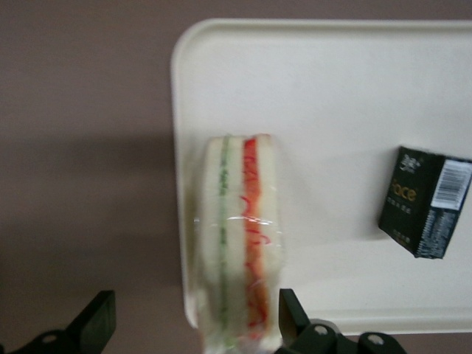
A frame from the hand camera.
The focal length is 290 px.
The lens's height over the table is 23.4 centimeters.
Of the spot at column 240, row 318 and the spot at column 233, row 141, the spot at column 233, row 141 is lower.
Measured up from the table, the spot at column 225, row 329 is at 10.2 centimeters.
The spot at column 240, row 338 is 10.3 centimeters above the table.
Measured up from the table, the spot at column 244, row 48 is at 0.0 centimeters.
